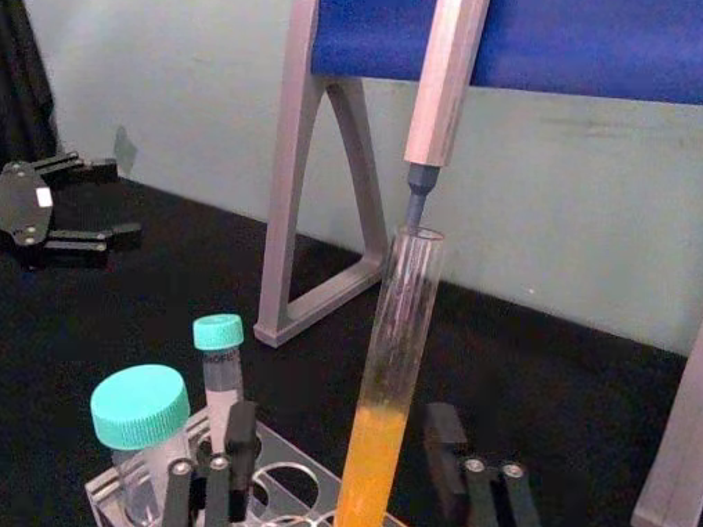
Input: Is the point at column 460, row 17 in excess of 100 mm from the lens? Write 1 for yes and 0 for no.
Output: 1
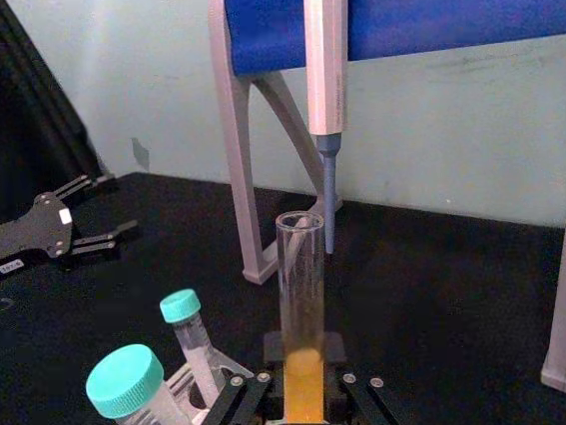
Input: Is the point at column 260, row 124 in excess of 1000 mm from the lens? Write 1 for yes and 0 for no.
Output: 0
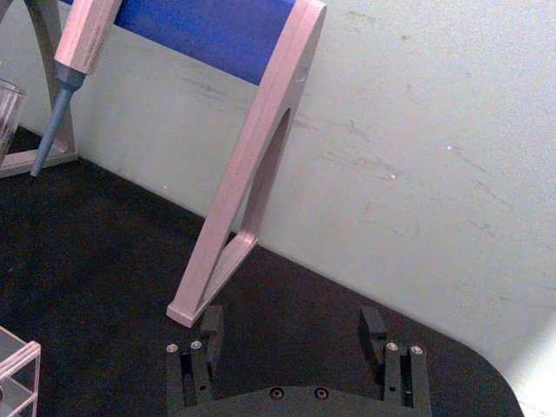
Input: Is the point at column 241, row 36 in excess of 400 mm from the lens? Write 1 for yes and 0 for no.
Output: 0
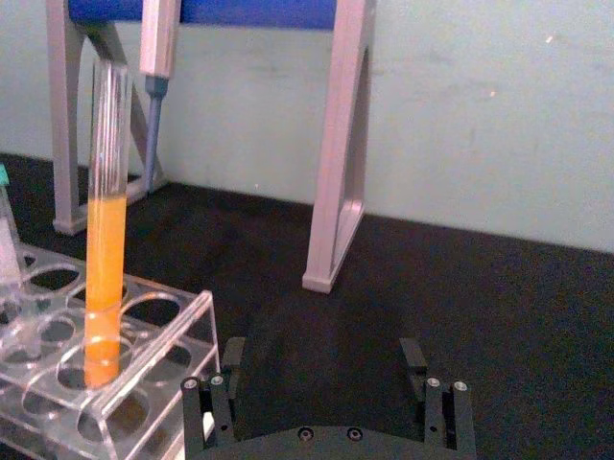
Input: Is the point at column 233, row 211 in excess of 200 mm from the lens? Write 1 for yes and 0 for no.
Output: 1
